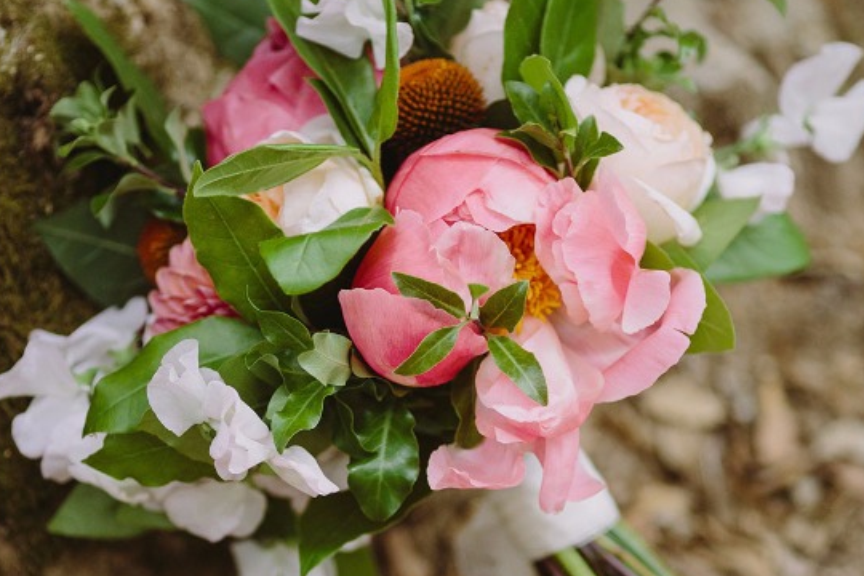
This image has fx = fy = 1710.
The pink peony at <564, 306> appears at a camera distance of 57.0 cm.
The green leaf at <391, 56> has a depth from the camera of 56.0 cm.
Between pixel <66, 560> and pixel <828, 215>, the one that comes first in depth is pixel <66, 560>.
